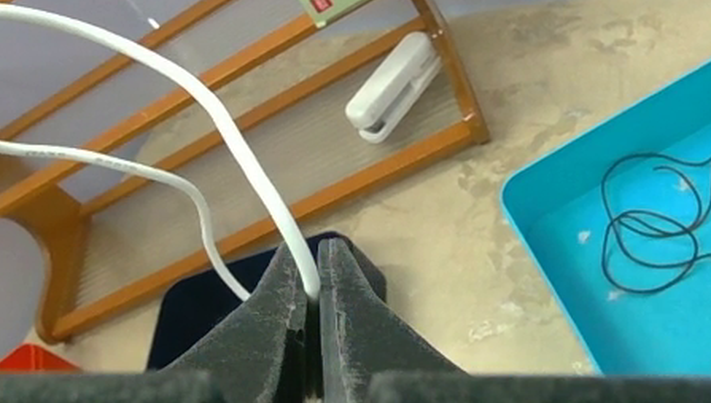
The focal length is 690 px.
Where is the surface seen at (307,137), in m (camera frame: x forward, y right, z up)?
(0.702, -0.049, 0.065)

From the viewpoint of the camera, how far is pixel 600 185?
19.43 inches

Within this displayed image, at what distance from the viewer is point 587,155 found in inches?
18.53

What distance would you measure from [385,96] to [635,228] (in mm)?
232

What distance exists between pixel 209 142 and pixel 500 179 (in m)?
0.349

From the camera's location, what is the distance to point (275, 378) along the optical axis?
7.6 cm

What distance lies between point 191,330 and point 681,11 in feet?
1.569

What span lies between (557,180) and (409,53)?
0.194 meters

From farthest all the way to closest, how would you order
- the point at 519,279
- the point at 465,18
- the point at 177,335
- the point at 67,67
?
1. the point at 67,67
2. the point at 465,18
3. the point at 177,335
4. the point at 519,279

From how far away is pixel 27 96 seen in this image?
0.787 m

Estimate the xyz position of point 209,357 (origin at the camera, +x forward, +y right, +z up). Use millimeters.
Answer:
(84, -18, -19)

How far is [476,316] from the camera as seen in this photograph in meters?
0.488

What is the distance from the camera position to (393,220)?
0.581 m

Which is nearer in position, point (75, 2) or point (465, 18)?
point (465, 18)

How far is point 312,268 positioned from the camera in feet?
0.398

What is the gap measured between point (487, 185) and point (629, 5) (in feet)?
0.657

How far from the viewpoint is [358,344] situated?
0.088m

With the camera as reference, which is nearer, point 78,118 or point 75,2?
point 78,118

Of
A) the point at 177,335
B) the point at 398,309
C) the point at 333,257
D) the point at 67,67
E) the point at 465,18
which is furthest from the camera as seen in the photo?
the point at 67,67

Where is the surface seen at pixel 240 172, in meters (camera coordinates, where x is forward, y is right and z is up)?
(0.725, -0.121, 0.030)

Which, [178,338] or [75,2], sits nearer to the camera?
[178,338]

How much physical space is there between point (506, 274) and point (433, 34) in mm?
230

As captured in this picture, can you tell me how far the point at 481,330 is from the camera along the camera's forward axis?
0.480 meters
